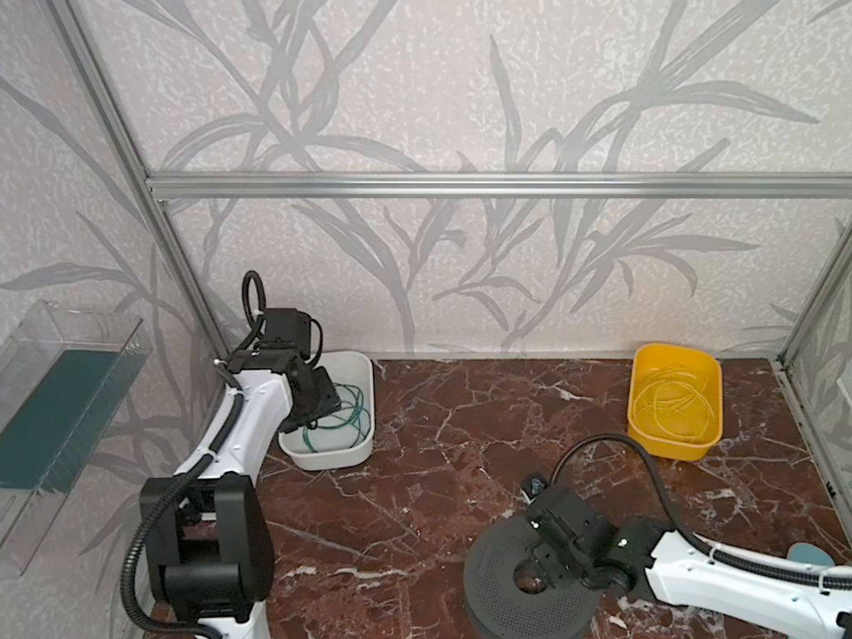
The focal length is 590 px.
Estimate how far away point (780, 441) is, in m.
1.10
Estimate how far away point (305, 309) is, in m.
1.19
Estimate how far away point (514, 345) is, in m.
1.27
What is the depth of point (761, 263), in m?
1.12
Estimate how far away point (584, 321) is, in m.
1.22
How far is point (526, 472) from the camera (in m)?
1.06
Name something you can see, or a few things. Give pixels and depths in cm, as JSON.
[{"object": "yellow cable coil", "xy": [678, 401], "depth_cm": 113.5}]
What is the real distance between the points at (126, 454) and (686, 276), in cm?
103.3
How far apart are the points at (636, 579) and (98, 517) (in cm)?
78.6
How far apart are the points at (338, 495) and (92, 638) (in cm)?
40.4
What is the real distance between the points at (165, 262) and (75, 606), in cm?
58.0
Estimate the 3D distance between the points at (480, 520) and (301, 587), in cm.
30.2
